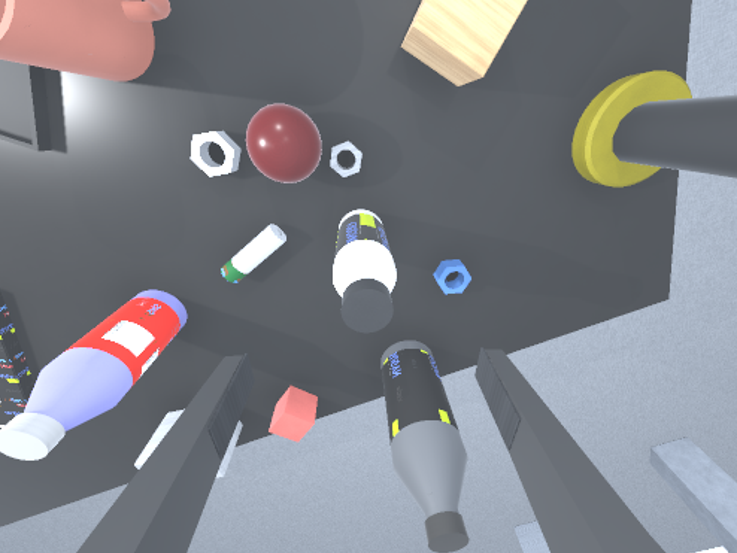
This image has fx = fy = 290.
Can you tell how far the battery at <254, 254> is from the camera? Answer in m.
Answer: 0.281
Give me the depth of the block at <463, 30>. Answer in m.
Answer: 0.184
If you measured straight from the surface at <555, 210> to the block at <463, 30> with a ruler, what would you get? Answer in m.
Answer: 0.194
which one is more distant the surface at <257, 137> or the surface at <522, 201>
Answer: surface at <522, 201>
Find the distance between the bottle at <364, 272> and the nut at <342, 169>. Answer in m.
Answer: 0.120
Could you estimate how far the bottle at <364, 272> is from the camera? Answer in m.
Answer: 0.181
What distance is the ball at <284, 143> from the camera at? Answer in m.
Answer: 0.207
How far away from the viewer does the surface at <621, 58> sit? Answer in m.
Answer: 0.240
